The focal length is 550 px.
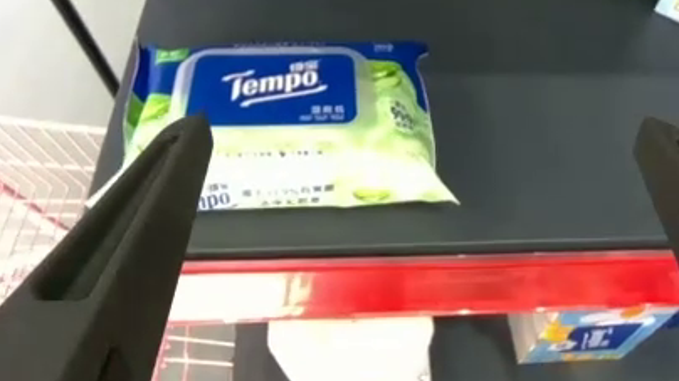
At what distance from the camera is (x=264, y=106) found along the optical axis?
1.022 ft

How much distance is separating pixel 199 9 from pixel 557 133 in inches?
11.30

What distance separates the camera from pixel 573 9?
1.410 feet

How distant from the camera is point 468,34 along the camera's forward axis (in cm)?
41.7

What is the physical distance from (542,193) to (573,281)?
5.6 cm

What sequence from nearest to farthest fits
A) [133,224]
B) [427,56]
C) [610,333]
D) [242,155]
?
[133,224]
[242,155]
[427,56]
[610,333]

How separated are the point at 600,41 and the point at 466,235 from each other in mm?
211

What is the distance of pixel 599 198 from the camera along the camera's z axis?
33.6 centimetres

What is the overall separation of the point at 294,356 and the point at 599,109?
35.1 cm

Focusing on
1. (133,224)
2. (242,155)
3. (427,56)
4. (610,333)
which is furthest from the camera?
(610,333)

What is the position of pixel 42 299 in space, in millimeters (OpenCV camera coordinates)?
(-42, 16, 84)

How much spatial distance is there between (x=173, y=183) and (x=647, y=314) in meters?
0.561

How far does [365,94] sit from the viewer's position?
319 millimetres

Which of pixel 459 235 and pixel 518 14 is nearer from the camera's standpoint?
pixel 459 235

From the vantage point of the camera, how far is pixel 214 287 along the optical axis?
12.80 inches

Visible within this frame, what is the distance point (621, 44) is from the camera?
40.8cm

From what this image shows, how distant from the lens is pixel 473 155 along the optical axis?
35.7 cm

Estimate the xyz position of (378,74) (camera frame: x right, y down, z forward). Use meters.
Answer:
(0.024, -0.070, 0.333)

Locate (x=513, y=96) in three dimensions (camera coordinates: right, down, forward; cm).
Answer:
(12.3, -6.7, 38.3)

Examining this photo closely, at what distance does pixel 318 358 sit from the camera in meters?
0.543

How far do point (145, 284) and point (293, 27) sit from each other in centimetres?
35.8

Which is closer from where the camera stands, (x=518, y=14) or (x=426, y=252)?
(x=426, y=252)
